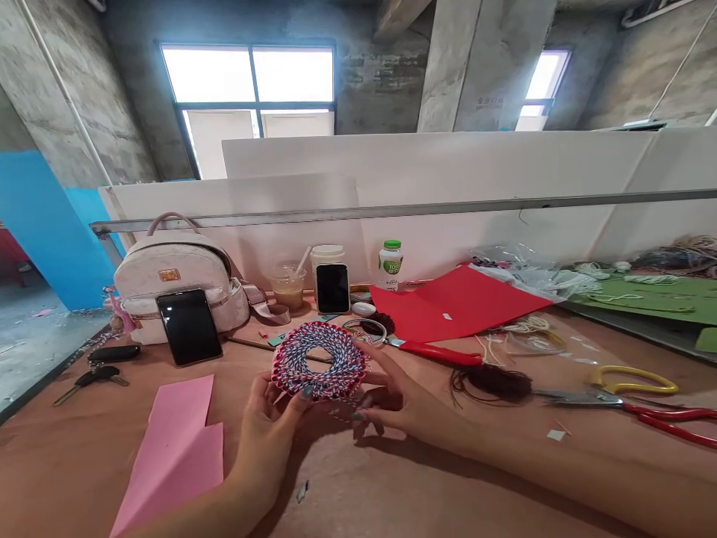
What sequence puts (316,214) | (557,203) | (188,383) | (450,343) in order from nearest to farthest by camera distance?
1. (188,383)
2. (450,343)
3. (316,214)
4. (557,203)

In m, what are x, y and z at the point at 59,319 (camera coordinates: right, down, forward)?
(-2.955, 0.672, 1.747)

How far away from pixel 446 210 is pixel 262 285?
568mm

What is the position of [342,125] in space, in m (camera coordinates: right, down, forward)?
(-0.245, -2.626, 3.259)

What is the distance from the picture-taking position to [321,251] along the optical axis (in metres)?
0.55

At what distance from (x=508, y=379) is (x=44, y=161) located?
2410 millimetres

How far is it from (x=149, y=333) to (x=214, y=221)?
0.33m

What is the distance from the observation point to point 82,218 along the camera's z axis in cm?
135.5

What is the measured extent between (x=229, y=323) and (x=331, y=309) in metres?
0.36

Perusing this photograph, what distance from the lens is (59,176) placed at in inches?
44.39

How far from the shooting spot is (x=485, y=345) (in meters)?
0.50

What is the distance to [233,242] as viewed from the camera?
572 millimetres

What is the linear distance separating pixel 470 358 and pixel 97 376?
24.28 inches

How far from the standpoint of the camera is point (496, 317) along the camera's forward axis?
0.57 metres

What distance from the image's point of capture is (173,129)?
2379mm

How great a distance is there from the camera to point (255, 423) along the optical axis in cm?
23.2

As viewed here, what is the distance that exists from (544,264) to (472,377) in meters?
0.48

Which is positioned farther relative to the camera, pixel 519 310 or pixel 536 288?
pixel 536 288

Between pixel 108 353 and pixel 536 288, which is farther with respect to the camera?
pixel 536 288

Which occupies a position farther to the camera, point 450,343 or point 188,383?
point 450,343

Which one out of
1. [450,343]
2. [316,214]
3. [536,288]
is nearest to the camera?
[450,343]

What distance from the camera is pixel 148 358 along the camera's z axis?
1.179ft

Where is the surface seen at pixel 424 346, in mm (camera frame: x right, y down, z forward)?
(109, 180, 456)
